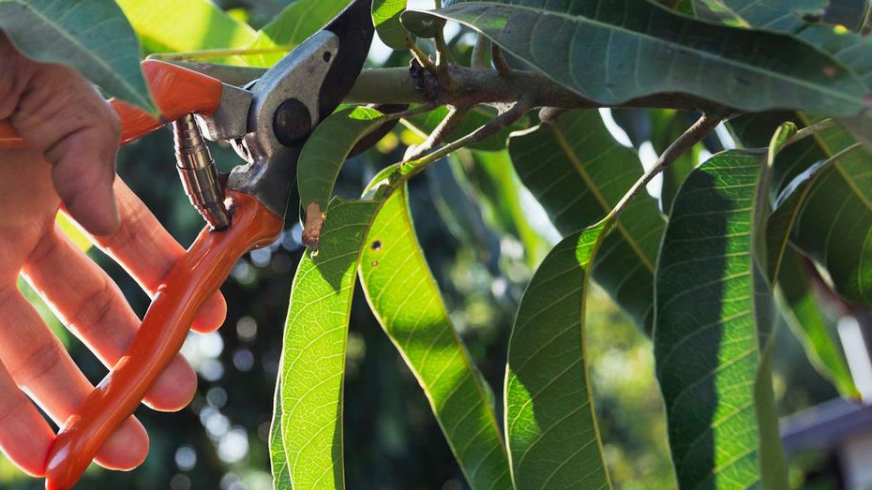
[request] What's the z-distance of the metal spring from the camera in millimetres?
[reply] 580mm.
[request] Can you estimate how long the orange handle near (x=157, y=337) is in millimetres?
[reply] Looks like 130mm.
[request] Quick check: width of the metal spring in millimetres?
[reply] Probably around 13mm.
[request] how wide the orange handle near (x=157, y=337) is in millimetres?
[reply] Something like 17mm.
[request] Please report the distance between the lens and the mango leaf near (x=626, y=36). In millimetres, please.
[reply] Its depth is about 465mm.
